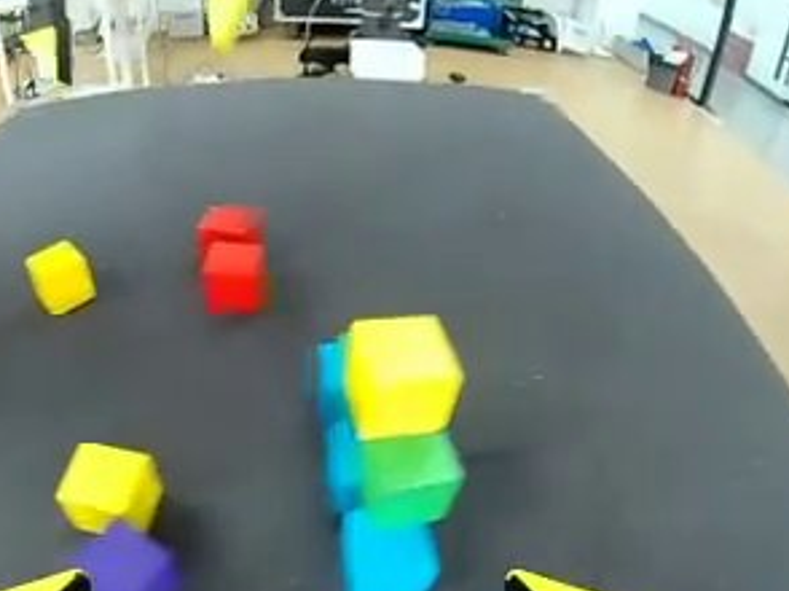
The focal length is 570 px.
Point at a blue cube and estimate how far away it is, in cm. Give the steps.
Position in the image: (387, 562)
Opposite edges: (344, 557), (438, 557)
Span in the image = 438 - 344 = 94 px
Physical span ≈ 3.6 cm
Distance from the camera = focal length * physical span / span in the image = 570 * 3.6 / 94 = 21.8 cm
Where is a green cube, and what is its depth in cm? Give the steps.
Position in the image: (411, 474)
Opposite edges: (363, 485), (462, 475)
Span in the image = sqrt((462 - 363)^2 + (485 - 475)^2) = 100 px
Physical span ≈ 3.5 cm
Distance from the camera = focal length * physical span / span in the image = 570 * 3.5 / 100 = 19.9 cm
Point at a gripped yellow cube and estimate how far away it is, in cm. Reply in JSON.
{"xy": [60, 272], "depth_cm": 31.6}
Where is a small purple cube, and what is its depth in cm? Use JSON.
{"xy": [130, 568], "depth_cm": 19.4}
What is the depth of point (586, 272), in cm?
37.6
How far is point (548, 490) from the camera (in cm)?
25.7
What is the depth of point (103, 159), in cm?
46.9
